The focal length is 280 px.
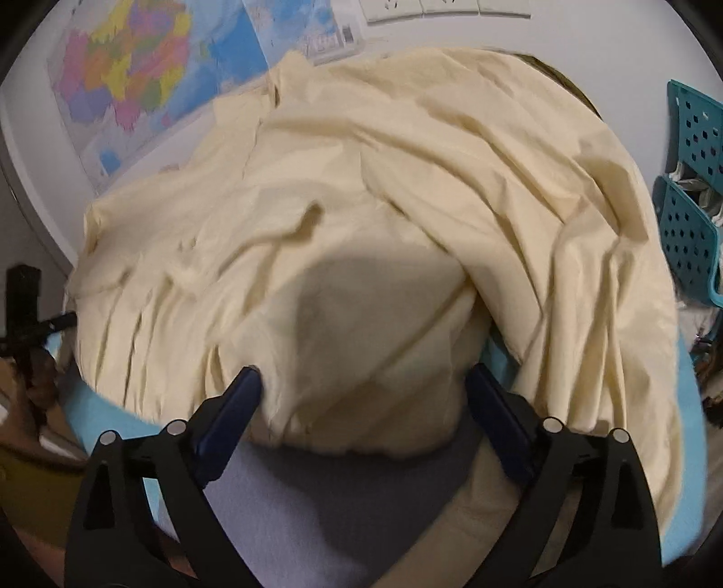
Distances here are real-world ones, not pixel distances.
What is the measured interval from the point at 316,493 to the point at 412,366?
68 millimetres

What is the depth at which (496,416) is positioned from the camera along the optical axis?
0.080 m

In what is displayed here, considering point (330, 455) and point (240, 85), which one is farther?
point (240, 85)

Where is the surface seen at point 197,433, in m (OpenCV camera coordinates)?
(-0.051, 0.043, 0.066)

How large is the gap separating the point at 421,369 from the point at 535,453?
0.053 m

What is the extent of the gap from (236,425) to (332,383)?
0.133 ft

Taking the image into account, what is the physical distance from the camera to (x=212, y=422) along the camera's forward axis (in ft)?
0.235

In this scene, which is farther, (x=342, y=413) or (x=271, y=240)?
(x=271, y=240)

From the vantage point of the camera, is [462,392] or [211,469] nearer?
[211,469]

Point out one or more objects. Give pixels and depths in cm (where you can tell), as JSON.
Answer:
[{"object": "shirt", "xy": [362, 204]}, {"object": "map", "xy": [136, 77]}, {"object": "grey cloth", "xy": [339, 498], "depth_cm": 9.0}]

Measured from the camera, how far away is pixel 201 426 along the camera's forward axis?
6.9 cm

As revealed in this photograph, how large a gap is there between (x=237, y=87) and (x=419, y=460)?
0.609 m

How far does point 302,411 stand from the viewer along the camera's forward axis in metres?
0.100

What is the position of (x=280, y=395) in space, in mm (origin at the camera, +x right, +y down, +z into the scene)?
(-33, 40, 101)

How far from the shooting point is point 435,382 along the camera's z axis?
100 mm

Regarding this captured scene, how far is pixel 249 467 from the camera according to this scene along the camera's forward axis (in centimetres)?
10.5

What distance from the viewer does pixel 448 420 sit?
0.098 metres

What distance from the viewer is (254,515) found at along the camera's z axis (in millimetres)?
88
